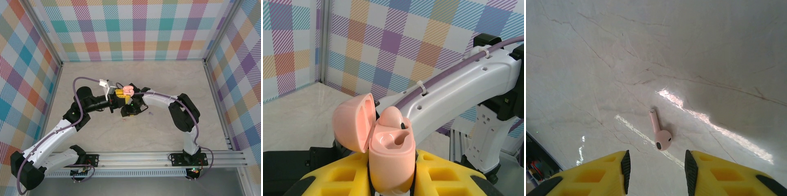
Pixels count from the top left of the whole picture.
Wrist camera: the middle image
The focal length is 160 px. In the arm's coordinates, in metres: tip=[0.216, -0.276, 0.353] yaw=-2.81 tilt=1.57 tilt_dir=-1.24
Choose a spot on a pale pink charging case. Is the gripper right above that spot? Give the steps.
Pale pink charging case: pixel (391, 157)
Where the gripper would land: (392, 159)
Gap right in the image ≈ -0.007 m
Gap up in the image ≈ -0.024 m
Image right, in the arm's axes = (cos(yaw), sin(yaw)) = (cos(-2.81), sin(-2.81)) = (-0.946, -0.326)
Image up, in the arm's axes = (-sin(yaw), cos(yaw)) = (0.326, -0.946)
Move = gap right × image right + gap up × image up = -0.007 × (-0.946, -0.326) + (-0.024) × (0.326, -0.946) = (-0.001, 0.025) m
Target = tip + move = (0.216, -0.276) + (-0.001, 0.025) = (0.215, -0.251) m
Distance to move = √((-0.001)² + 0.025²) = 0.025 m
Lined up (within 0.02 m)? 0.025 ≥ 0.02, so no
